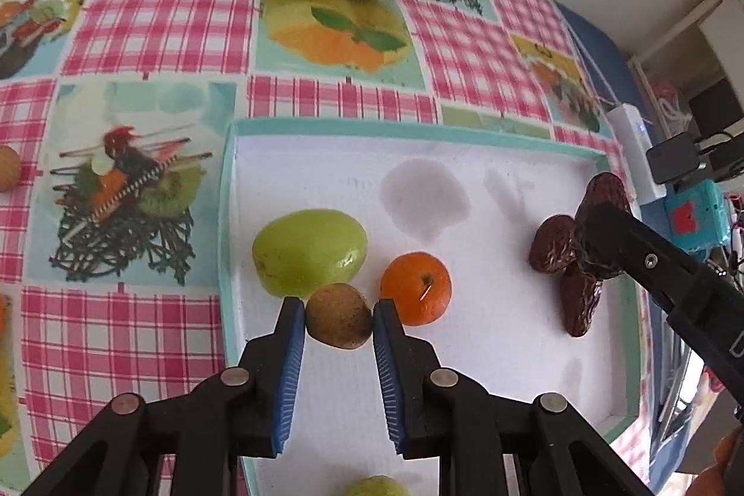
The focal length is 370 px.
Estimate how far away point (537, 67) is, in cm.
29.6
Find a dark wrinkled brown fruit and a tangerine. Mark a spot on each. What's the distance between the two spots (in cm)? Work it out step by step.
Dark wrinkled brown fruit: at (550, 253), depth ~ 20.0 cm
Tangerine: at (415, 280), depth ~ 16.2 cm
Offset in the image plane ~ 9.9 cm
Depth offset = 20.0 - 16.2 = 3.8 cm
Total distance = sqrt(offset in the image plane**2 + depth offset**2) = sqrt(9.9**2 + 3.8**2) = 10.6 cm
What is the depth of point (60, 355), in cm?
13.1
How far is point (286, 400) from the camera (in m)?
0.075
